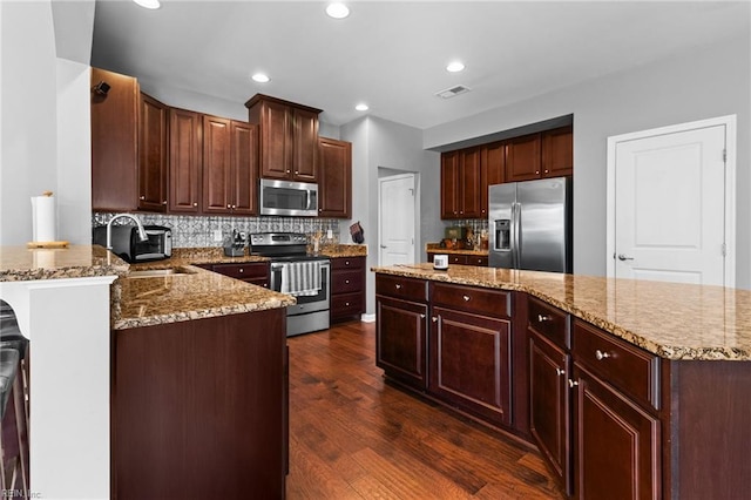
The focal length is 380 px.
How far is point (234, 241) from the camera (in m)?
4.090
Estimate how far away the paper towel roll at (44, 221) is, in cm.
167.3
